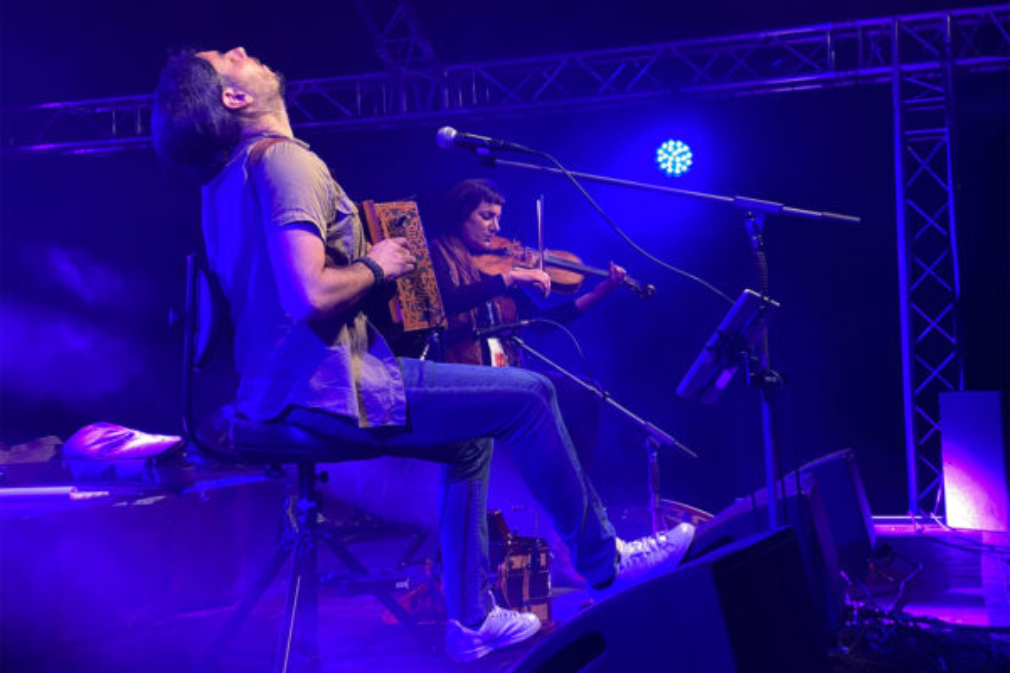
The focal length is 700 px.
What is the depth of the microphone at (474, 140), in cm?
250.0
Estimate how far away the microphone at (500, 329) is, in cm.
395.4
